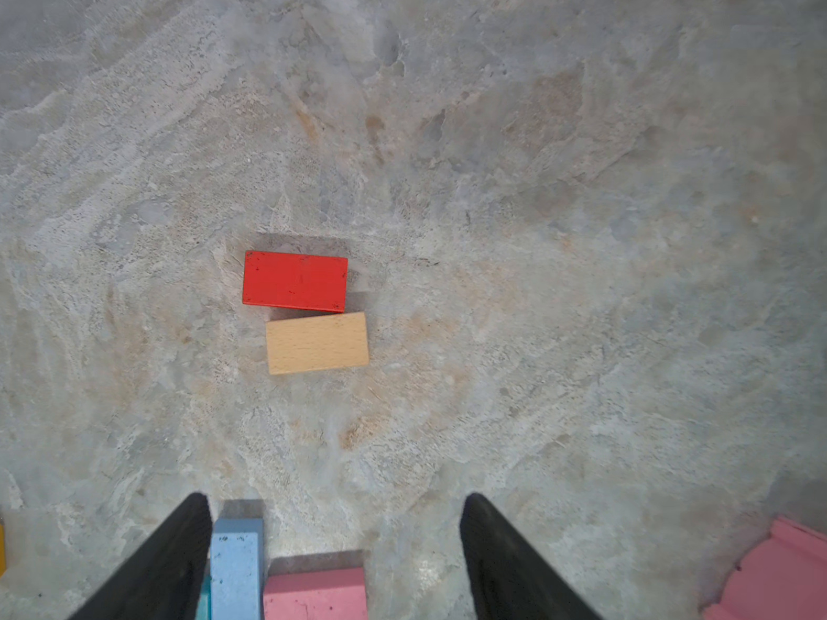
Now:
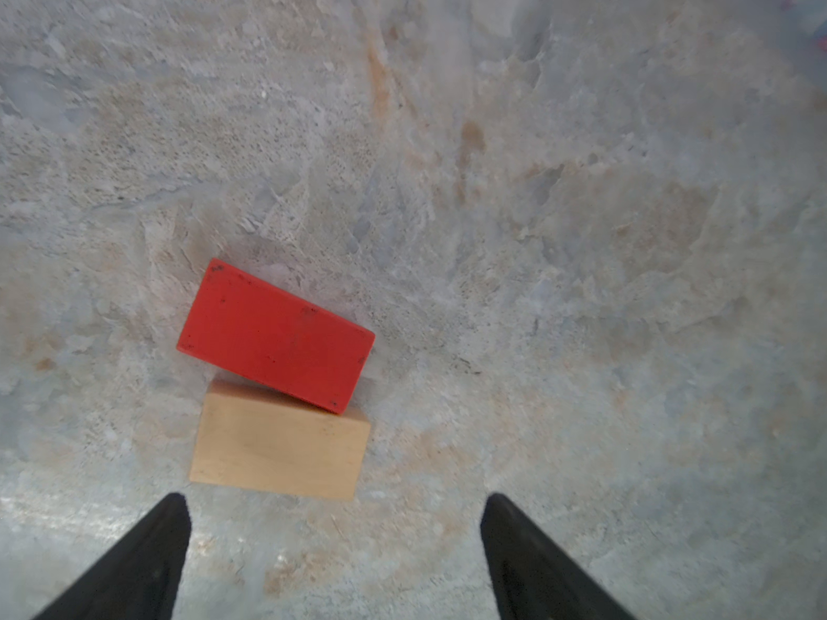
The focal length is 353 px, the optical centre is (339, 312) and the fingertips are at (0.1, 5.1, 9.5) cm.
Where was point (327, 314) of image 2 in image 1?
[315, 257]
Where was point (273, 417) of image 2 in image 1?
[304, 324]
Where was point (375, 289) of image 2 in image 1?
[346, 236]
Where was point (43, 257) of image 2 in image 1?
[172, 285]
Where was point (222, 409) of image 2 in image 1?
[275, 328]
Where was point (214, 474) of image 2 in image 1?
[282, 366]
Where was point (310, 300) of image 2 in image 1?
[305, 254]
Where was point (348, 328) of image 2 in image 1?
[329, 260]
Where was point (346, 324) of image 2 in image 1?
[327, 258]
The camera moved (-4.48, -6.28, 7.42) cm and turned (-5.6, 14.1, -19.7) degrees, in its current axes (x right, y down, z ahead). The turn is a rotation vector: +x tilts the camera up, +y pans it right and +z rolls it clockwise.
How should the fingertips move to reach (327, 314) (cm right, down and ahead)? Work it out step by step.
In image 1: (315, 257)
Lens distortion: small
Without the rotation = (315, 257) rotated by (5.6, -14.1, 19.7) degrees = (253, 198)
Shift in y = 198 - 314 = -116 px
Pixels from centre = 198 - 312 = -114 px
Depth = (focal length × move down - pixels from centre × move ahead) / shift = (353 × (-6.28) - (-114) × 7.42) / (-116) = (-2216.84 - (-845.88)) / (-116) = -1370.96 / (-116) = 11.8 cm
Right of the camera = (x - centre x) × depth / focal length = (327 - 339) × 11.8 / 353 = -0.4 cm
Down from the camera = (y - centre y) × depth / focal length = (314 - 312) × 11.8 / 353 = 0.1 cm
Offset = (right, down, depth) - fingertips = (-0.4, 0.1, 11.8) - (0.1, 5.1, 9.5) = (-0.5, -5.0, 2.3) cm
Between the fingers? no
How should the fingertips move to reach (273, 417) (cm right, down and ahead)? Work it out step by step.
In image 1: (304, 324)
Lens distortion: small
Without the rotation = (304, 324) rotated by (5.6, -14.1, 19.7) degrees = (218, 261)
Shift in y = 261 - 417 = -156 px
Pixels from centre = 261 - 312 = -51 px
Depth = (focal length × move down - pixels from centre × move ahead) / shift = (353 × (-6.28) - (-51) × 7.42) / (-156) = (-2216.84 - (-378.42)) / (-156) = -1838.42 / (-156) = 11.8 cm
Right of the camera ≈ -2.2 cm
Down from the camera ≈ 3.3 cm
Offset = (right, down, depth) - fingertips = (-2.2, 3.3, 11.8) - (0.1, 5.1, 9.5) = (-2.3, -1.8, 2.3) cm
Between the fingers? no
